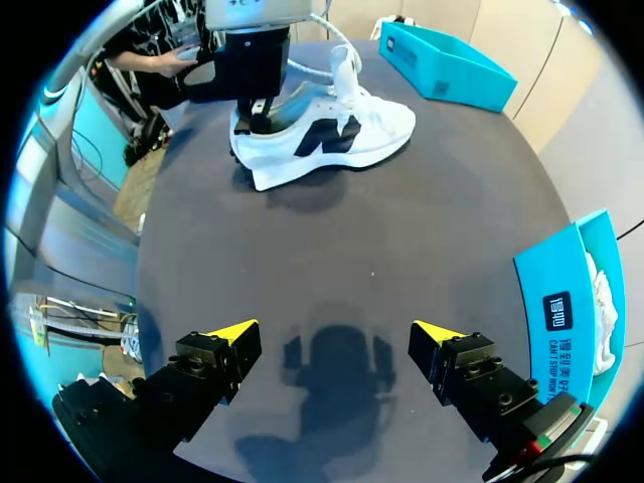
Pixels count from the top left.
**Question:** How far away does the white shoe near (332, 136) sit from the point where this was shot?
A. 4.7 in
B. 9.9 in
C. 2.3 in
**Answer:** B

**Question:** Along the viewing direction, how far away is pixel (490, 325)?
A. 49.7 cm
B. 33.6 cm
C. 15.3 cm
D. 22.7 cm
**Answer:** D

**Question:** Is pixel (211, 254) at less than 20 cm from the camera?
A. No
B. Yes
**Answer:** A

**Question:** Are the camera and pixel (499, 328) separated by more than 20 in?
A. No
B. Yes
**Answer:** A

